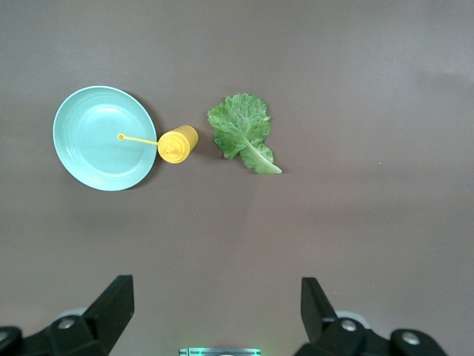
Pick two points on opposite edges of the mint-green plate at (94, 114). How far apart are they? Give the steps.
Real size ≈ 19.9 cm
Opposite edges: (104, 86), (104, 190)
Size in the image = 190 − 86 = 104 px
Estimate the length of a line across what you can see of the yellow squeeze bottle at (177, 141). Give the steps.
Real size ≈ 4.5 cm
Opposite edges: (172, 130), (185, 157)
Size in the image = √((185 − 172)² + (157 − 130)²) = 30 px
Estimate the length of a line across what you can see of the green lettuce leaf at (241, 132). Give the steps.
Real size ≈ 13.8 cm
Opposite edges: (234, 96), (249, 167)
Size in the image = √((249 − 234)² + (167 − 96)²) = 73 px
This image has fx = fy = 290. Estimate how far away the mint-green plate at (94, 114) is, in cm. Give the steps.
Distance from the camera = focal length × real size / size in the image = 290 × 19.9 / 104 = 55.5 cm
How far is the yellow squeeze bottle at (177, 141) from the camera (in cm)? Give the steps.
Distance from the camera = focal length × real size / size in the image = 290 × 4.5 / 30 = 43.5 cm
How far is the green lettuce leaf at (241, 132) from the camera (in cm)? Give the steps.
Distance from the camera = focal length × real size / size in the image = 290 × 13.8 / 73 = 54.8 cm
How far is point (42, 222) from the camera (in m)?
0.61
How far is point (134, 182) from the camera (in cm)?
56.3
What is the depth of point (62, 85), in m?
0.54
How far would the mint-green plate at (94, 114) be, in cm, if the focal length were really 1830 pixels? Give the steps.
Distance from the camera = focal length × real size / size in the image = 1830 × 19.9 / 104 = 350.2 cm
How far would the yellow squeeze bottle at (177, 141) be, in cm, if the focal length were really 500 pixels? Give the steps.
Distance from the camera = focal length × real size / size in the image = 500 × 4.5 / 30 = 75.0 cm
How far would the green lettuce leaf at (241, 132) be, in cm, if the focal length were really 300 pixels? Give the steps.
Distance from the camera = focal length × real size / size in the image = 300 × 13.8 / 73 = 56.7 cm
